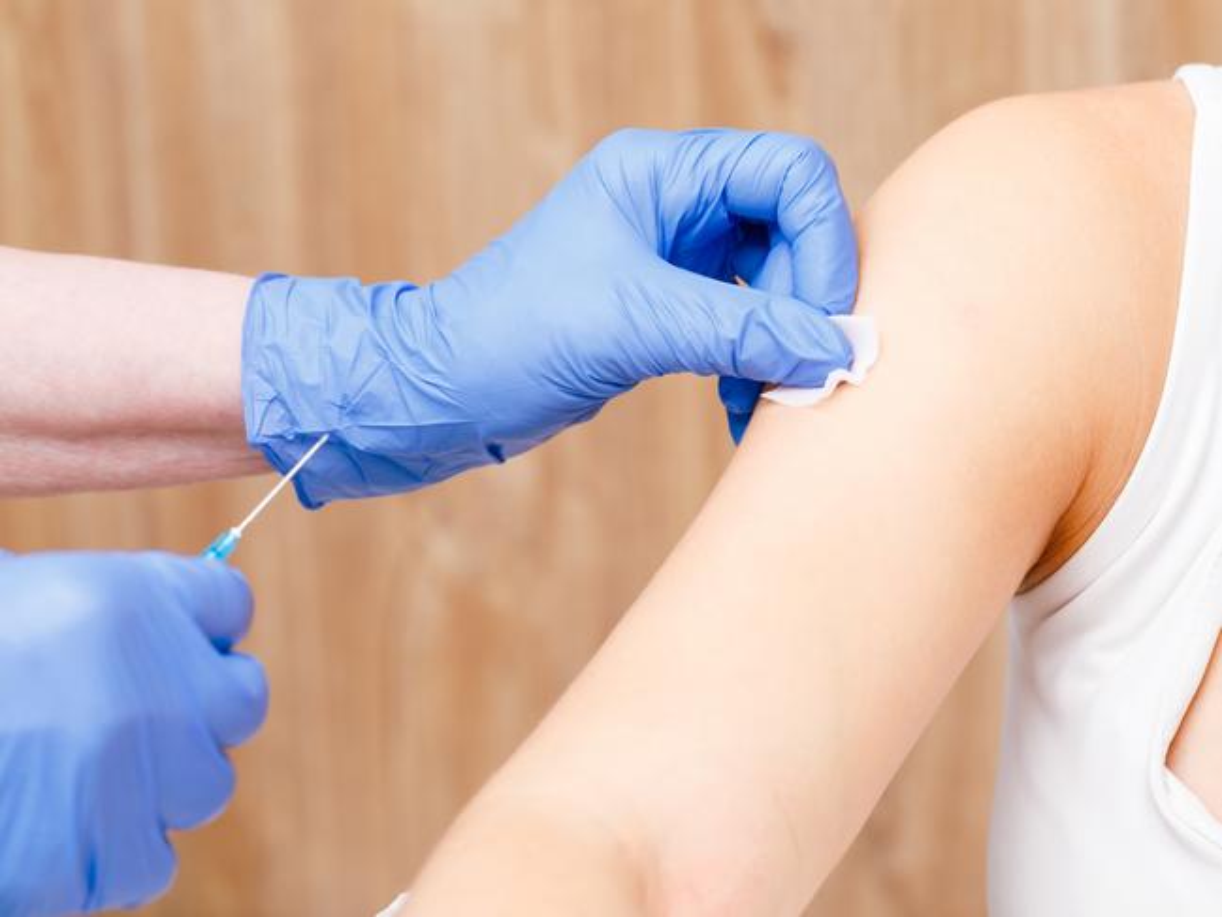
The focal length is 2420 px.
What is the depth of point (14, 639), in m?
0.605
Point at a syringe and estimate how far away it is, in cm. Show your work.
Position in the image: (238, 530)
Opposite edges: (211, 558), (328, 434)
Span in the image = √((328 − 211)² + (558 − 434)²) = 170 px
Real span ≈ 4.7 cm
Depth = focal length × real span / span in the image = 2420 × 4.7 / 170 = 66.9 cm
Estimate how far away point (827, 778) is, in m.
0.546
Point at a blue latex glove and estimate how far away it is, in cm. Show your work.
Position in the image: (560, 317)
Opposite edges: (249, 424), (848, 215)
Span in the image = √((848 − 249)² + (424 − 215)²) = 634 px
Real span ≈ 18.0 cm
Depth = focal length × real span / span in the image = 2420 × 18.0 / 634 = 68.7 cm
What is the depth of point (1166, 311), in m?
0.594
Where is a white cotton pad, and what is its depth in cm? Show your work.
Position in the image: (852, 375)
Opposite edges: (789, 405), (876, 326)
Span in the image = √((876 − 789)² + (405 − 326)²) = 118 px
Real span ≈ 2.9 cm
Depth = focal length × real span / span in the image = 2420 × 2.9 / 118 = 59.5 cm
